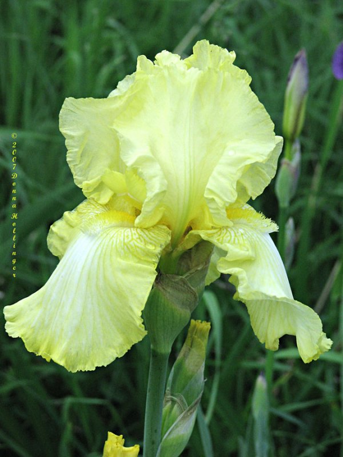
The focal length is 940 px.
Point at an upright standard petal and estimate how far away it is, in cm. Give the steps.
Position in the image: (175, 141)
Opposite edges: (68, 148), (279, 137)
Size in pixels = √((279 − 68)² + (148 − 137)²) = 211 px
Actual size ≈ 9.0 cm
Distance = focal length × actual size / size in pixels = 940 × 9.0 / 211 = 40.1 cm
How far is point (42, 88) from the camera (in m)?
0.74
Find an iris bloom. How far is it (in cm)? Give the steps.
Position in the image: (162, 209)
Opposite edges: (87, 369), (233, 54)
Size in pixels = √((233 − 87)² + (369 − 54)²) = 347 px
Actual size ≈ 14.7 cm
Distance = focal length × actual size / size in pixels = 940 × 14.7 / 347 = 39.8 cm
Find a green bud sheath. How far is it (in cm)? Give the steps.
Position in the image: (168, 310)
Opposite edges: (157, 351), (178, 276)
Size in pixels = √((178 − 157)² + (351 − 276)²) = 78 px
Actual size ≈ 3.3 cm
Distance = focal length × actual size / size in pixels = 940 × 3.3 / 78 = 39.8 cm
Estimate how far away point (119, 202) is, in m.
0.42
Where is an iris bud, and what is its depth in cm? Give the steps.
Position in the image: (296, 97)
Opposite edges: (290, 141), (302, 49)
Size in pixels = √((302 − 290)² + (141 − 49)²) = 93 px
Actual size ≈ 5.6 cm
Distance = focal length × actual size / size in pixels = 940 × 5.6 / 93 = 56.6 cm
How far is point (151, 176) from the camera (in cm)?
39.0
